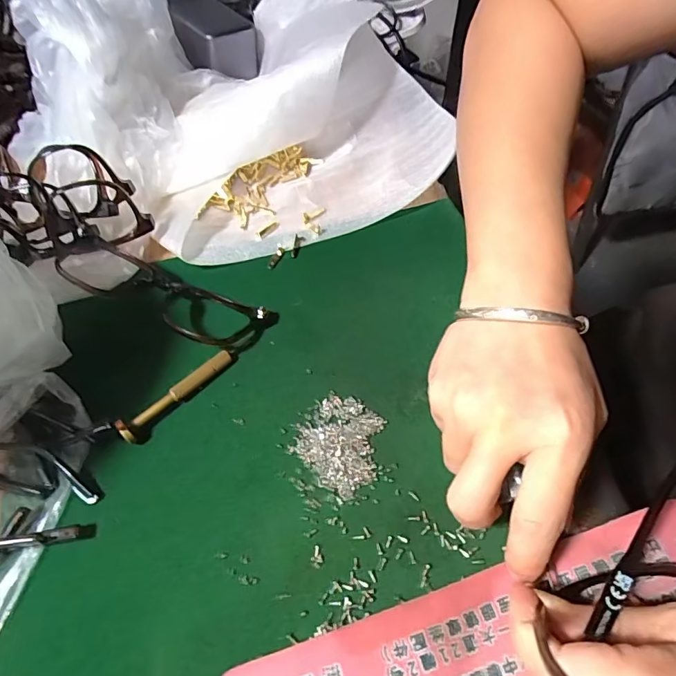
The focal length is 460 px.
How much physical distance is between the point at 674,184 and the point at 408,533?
116.1cm

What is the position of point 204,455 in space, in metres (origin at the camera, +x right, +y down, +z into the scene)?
(-0.074, 0.066, 0.255)

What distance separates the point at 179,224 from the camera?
33.2cm

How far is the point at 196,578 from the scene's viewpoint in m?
0.222

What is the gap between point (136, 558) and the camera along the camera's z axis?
0.753ft

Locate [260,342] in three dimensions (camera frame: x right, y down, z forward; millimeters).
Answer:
(-50, 3, 292)

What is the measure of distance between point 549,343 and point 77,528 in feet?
0.807

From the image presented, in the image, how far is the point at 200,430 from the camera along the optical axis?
0.866ft

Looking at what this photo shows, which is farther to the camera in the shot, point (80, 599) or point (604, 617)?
point (80, 599)

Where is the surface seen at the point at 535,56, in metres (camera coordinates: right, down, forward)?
(0.105, -0.150, 0.244)

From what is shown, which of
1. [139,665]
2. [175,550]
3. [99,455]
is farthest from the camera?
[99,455]

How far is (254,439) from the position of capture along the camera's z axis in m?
0.259

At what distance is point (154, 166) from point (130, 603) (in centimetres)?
29.3

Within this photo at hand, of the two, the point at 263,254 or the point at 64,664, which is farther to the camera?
the point at 263,254

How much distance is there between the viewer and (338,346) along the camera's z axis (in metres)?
0.287

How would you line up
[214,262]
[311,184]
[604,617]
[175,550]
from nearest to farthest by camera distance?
1. [604,617]
2. [175,550]
3. [214,262]
4. [311,184]

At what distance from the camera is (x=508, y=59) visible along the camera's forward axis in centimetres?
25.0

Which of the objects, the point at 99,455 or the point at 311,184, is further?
the point at 311,184

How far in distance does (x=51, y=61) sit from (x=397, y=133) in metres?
0.266

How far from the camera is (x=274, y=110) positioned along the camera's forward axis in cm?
33.6

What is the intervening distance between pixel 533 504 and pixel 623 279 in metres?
1.389

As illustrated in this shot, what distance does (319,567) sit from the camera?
0.726 ft

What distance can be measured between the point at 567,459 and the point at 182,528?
0.186 metres
